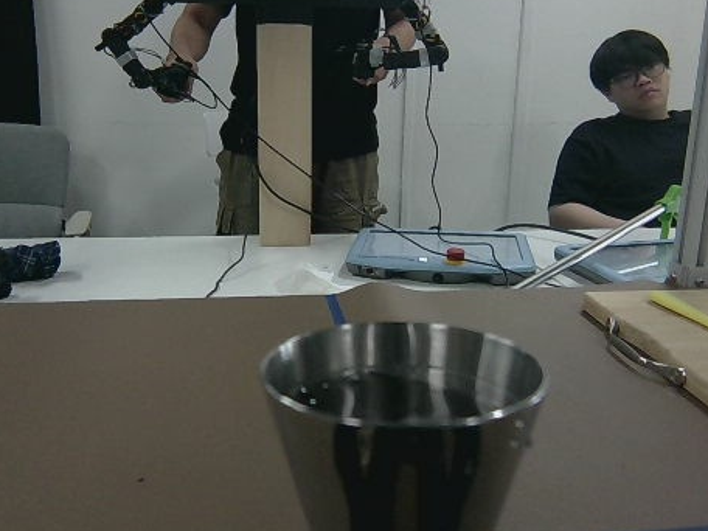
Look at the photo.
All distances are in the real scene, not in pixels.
Compute the norm of the vector from point <20, 371> to point <345, 106>.
=> approx. 1.21 metres
Compute the norm of the vector from point <157, 247> to point <511, 17>.
=> approx. 1.82 metres
Compute the norm of the vector from point <478, 25> to point <632, 308>.
=> approx. 2.15 metres
How much distance separates the camera from point <345, 106>?
=> approx. 1.64 metres
